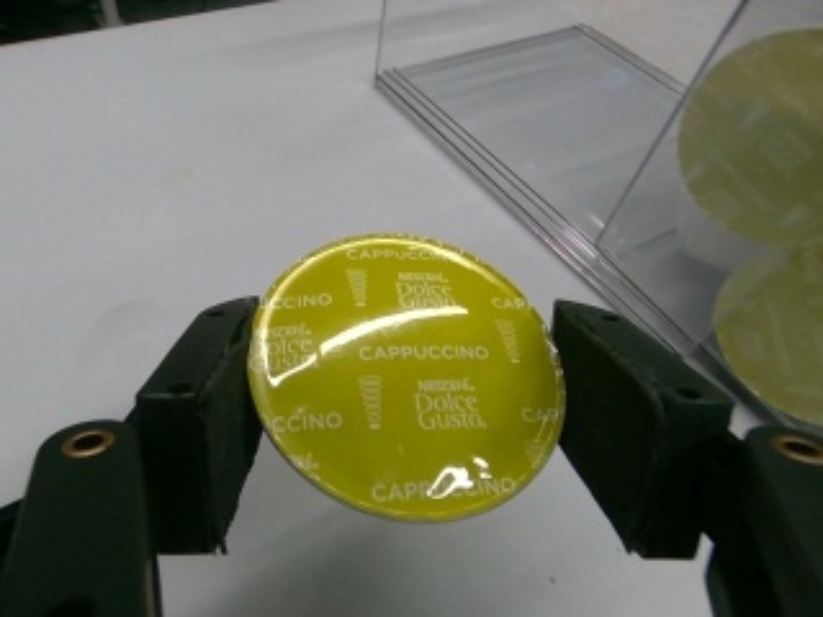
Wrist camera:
What gripper opening do I need for the yellow capsule? 5.1 cm
How far away from the viewer does the yellow capsule sit? 9.1 cm
